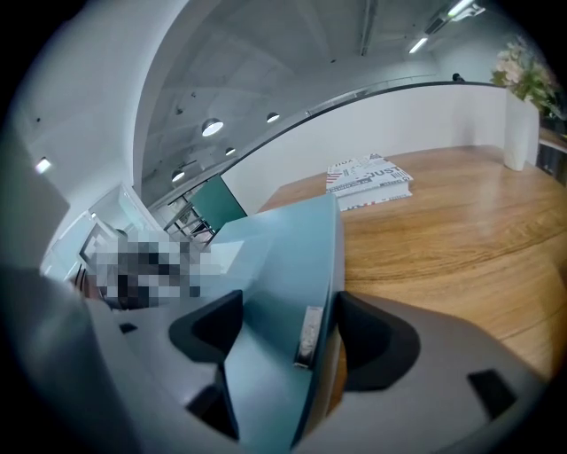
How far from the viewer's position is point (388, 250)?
0.494 ft

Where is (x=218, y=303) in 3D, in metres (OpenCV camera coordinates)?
(-0.041, 0.046, 0.066)

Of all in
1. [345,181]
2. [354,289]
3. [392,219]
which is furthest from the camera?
[345,181]

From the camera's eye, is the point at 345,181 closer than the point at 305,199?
Yes

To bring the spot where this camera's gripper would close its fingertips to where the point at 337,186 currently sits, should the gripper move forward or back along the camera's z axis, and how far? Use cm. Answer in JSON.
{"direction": "forward", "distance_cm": 17.9}

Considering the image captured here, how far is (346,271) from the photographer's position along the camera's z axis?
15.8 cm

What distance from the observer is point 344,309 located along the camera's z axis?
0.236ft

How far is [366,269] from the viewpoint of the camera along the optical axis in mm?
148

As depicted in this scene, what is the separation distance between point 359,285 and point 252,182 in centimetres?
70.9

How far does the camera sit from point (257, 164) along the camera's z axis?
62.3 cm

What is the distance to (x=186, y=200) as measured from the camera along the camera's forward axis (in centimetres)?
531.4

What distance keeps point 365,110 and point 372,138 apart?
10.4 centimetres

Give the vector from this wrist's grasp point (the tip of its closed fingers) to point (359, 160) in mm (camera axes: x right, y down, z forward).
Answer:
(229, -257, 264)

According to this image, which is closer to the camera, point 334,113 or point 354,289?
point 354,289

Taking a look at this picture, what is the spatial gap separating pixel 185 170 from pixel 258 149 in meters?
5.54

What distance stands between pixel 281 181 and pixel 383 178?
49.0 cm

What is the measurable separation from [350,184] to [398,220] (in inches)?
4.94

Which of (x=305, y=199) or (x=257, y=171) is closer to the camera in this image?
(x=305, y=199)

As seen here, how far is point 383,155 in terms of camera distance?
408 mm

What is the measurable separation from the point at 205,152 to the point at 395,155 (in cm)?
644.1

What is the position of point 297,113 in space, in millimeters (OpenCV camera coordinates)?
(360, -5006, 5026)

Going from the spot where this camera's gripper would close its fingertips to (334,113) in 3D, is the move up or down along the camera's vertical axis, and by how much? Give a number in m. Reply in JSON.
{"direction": "up", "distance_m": 0.444}

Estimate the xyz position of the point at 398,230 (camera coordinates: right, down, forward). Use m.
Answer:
(0.161, 0.008, 0.166)

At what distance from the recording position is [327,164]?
1.687 ft

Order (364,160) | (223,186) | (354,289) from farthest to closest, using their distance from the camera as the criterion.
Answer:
1. (223,186)
2. (364,160)
3. (354,289)

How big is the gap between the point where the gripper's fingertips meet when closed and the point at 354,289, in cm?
9.0

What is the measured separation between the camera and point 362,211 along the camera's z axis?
0.773 ft
